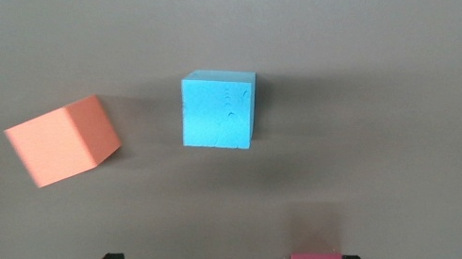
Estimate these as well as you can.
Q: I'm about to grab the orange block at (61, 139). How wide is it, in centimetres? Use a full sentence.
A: Measured across, the orange block at (61, 139) comes to 5.9 cm.
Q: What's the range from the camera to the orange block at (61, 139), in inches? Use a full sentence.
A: The distance from the camera to the orange block at (61, 139) is 12.6 in.
